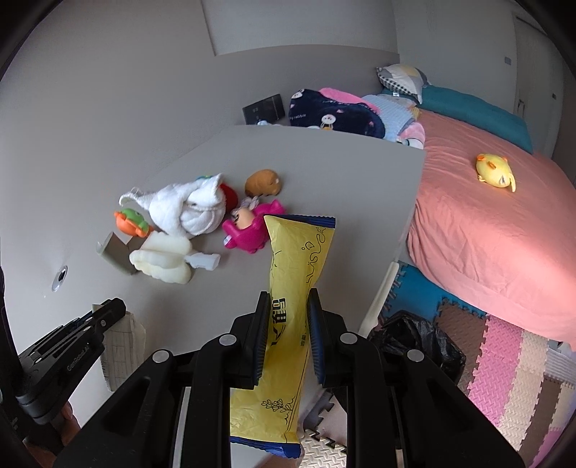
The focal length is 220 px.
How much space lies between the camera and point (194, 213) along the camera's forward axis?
202 millimetres

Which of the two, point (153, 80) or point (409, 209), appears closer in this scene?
point (409, 209)

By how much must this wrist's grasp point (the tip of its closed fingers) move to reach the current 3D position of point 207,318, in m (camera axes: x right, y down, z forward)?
(-0.072, 0.030, 0.048)

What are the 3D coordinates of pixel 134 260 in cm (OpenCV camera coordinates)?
(-17.1, 2.0, 20.3)

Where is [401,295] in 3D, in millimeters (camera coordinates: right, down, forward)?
(520, 239, 899)

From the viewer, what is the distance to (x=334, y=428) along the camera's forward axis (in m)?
0.58

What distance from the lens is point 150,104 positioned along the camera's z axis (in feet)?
1.11

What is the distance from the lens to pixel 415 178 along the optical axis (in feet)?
0.86

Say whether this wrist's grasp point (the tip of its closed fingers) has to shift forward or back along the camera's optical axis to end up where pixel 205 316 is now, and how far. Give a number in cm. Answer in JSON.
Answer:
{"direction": "forward", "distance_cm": 5.0}

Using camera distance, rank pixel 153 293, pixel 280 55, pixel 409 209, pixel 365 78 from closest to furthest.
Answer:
pixel 153 293, pixel 409 209, pixel 280 55, pixel 365 78

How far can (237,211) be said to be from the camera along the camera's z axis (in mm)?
207

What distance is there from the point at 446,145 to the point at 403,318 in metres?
0.90

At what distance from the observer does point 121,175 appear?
0.36m

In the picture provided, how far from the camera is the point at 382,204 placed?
0.24 metres

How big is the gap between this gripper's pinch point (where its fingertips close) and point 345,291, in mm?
66

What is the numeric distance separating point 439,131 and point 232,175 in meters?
1.30

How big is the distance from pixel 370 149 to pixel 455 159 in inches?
31.75

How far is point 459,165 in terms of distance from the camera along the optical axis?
72.5cm

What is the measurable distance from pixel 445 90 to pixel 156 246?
2091mm

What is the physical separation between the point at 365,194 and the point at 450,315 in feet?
2.98

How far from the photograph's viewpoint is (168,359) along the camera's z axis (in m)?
0.06

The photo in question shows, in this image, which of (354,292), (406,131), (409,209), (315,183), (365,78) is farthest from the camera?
(365,78)

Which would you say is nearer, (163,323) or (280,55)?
(163,323)

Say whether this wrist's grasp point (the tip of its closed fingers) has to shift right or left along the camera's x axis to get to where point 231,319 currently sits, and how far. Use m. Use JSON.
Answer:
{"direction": "left", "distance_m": 0.049}

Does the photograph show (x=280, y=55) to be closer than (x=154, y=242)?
No

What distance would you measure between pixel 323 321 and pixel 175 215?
0.556 ft

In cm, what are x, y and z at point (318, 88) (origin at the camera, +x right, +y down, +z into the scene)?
(12.8, -65.8, 77.0)
